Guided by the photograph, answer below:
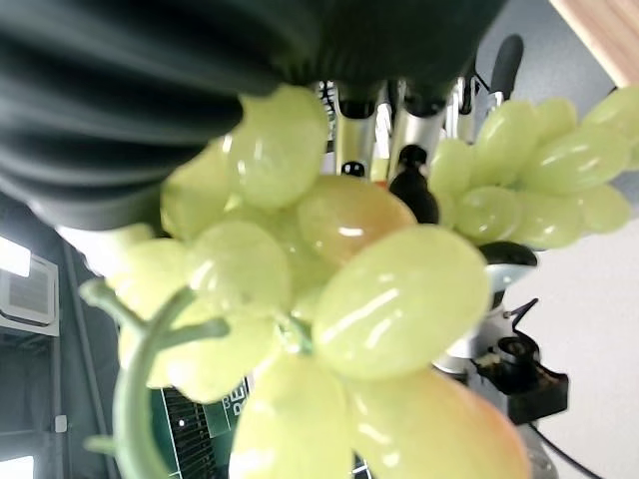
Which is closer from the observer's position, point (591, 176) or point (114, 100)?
point (114, 100)

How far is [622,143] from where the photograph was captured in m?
0.131

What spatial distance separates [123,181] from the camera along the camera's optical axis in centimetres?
6.4

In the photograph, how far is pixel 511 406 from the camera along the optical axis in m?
0.230

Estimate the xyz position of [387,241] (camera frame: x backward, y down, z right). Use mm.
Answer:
(-65, -3, 17)

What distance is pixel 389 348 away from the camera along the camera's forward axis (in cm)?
6.2

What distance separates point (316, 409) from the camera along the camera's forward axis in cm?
6.9

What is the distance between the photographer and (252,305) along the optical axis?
0.069 meters

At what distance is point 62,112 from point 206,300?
41 mm

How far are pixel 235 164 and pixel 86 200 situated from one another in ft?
0.106

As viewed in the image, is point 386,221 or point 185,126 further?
point 386,221

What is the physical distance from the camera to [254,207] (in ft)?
0.265

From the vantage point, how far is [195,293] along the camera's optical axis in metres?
0.070

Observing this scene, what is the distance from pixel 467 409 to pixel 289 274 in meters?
0.049

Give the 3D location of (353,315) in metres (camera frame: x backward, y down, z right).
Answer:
(-0.064, 0.012, 0.010)

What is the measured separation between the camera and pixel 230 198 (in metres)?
0.082

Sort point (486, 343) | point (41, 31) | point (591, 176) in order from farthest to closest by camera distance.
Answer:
1. point (486, 343)
2. point (591, 176)
3. point (41, 31)

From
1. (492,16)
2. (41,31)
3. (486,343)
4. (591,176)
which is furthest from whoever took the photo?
(486,343)

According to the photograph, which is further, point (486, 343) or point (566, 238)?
point (486, 343)

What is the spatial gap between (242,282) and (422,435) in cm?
4.8

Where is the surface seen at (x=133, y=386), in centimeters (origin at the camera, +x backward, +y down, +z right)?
(-6.5, 2.7, -3.5)

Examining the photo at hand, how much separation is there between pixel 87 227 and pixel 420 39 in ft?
0.279
